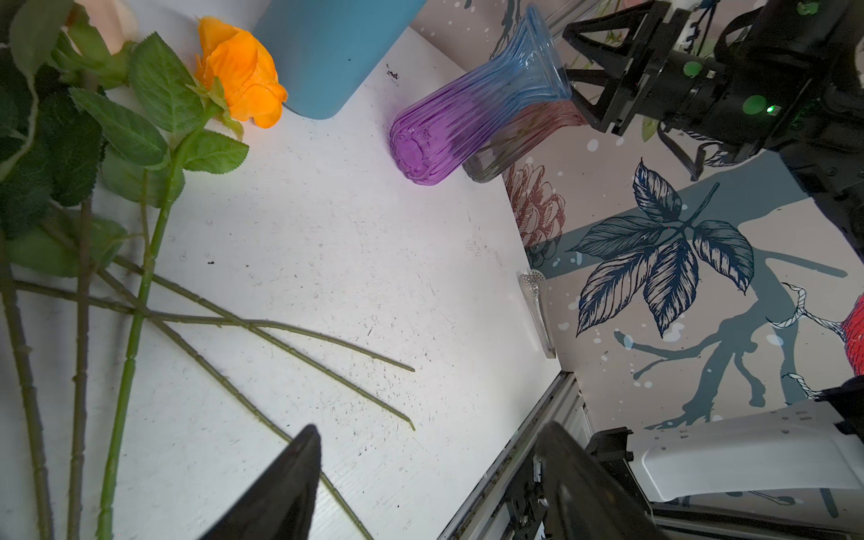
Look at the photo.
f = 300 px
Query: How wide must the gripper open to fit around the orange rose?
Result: ~1.8 in
